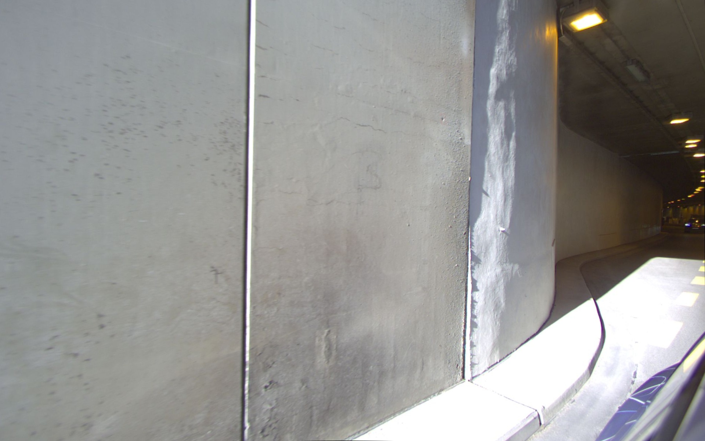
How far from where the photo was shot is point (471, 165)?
307cm

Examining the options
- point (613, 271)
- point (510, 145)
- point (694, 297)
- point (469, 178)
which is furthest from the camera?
point (613, 271)

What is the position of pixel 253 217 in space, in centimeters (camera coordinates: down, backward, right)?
(1, -184, -47)

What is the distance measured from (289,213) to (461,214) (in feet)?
5.32

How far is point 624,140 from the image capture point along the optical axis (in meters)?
14.9

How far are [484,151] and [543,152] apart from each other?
1.73m

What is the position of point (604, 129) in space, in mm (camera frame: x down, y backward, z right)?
(-2974, -13066, 9189)

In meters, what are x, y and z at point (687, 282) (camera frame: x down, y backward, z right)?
(1.47, -8.45, 7.89)

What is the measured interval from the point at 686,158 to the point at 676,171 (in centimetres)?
780

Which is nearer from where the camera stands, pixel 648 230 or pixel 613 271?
pixel 613 271

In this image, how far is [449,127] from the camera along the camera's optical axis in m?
2.87

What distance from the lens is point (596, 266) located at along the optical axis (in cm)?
1089

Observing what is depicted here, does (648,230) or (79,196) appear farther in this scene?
(648,230)

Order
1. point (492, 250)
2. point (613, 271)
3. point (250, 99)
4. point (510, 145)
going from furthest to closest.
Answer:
1. point (613, 271)
2. point (510, 145)
3. point (492, 250)
4. point (250, 99)

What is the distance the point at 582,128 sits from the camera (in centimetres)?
1287

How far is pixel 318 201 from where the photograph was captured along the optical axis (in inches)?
81.8

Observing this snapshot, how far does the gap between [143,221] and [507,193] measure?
321 centimetres

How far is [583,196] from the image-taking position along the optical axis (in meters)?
13.7

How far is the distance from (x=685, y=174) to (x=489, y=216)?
3282 cm

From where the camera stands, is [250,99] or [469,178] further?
[469,178]

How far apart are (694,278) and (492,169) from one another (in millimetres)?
9332

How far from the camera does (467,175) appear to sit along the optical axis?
305 cm

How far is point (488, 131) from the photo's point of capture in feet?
10.8
